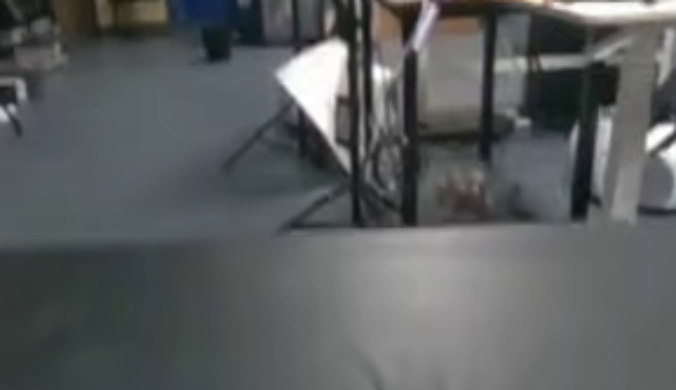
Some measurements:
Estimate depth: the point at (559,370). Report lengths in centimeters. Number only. 35.6
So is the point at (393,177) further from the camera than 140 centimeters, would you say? yes
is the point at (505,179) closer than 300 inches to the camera yes
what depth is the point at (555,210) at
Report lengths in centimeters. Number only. 268.5
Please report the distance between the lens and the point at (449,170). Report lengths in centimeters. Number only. 300.3
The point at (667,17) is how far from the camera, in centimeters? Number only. 132.4
